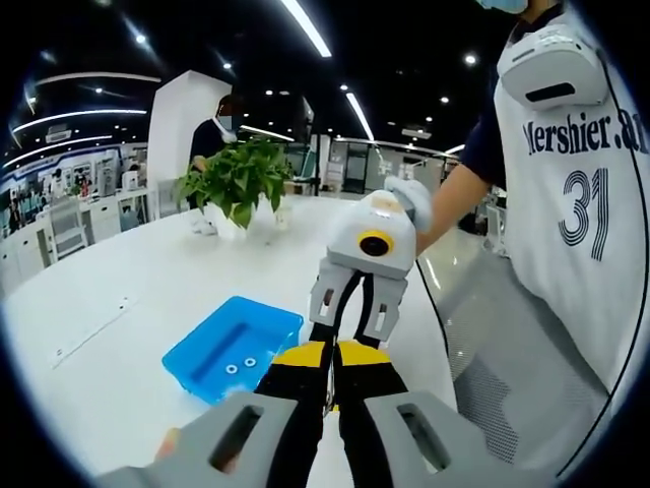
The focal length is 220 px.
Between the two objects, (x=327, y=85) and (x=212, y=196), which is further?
(x=327, y=85)

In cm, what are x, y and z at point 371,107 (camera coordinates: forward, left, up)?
(388.2, -95.4, 299.1)

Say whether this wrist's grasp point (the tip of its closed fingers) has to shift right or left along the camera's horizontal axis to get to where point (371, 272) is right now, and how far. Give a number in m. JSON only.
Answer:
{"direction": "right", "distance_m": 0.038}

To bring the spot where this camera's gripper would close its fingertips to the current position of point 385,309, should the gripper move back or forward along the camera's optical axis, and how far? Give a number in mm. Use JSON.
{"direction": "forward", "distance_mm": 66}

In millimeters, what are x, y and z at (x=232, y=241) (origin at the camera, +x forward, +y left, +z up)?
(678, 324, 13)

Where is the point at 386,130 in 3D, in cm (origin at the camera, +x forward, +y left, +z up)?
(495.7, -157.4, 304.2)

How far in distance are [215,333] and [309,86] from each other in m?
4.290

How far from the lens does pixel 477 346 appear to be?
0.262 metres

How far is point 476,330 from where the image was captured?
28.1 centimetres

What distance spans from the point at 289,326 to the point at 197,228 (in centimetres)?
64.3

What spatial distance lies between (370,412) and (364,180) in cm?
588.5

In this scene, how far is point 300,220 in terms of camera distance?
3.338 feet

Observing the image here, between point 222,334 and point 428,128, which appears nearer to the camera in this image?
point 222,334

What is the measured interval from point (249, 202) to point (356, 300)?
0.412m

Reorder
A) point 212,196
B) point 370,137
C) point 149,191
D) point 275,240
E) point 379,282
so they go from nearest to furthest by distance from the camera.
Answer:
point 379,282
point 212,196
point 275,240
point 149,191
point 370,137

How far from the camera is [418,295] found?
0.451m

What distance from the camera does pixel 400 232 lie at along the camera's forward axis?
159 millimetres

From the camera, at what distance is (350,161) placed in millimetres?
5499

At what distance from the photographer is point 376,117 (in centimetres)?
432.4

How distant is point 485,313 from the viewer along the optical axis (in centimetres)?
27.9

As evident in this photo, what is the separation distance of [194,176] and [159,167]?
8.963 feet

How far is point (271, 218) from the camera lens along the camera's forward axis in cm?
101.7

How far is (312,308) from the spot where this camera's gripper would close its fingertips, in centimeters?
6.7

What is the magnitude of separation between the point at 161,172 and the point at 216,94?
5.149 ft

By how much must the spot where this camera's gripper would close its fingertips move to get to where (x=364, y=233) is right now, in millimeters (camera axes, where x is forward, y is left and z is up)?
(50, -25, 68)

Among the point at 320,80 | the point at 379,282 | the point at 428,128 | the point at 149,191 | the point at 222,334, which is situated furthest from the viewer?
the point at 428,128

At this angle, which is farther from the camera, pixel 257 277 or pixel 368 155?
pixel 368 155
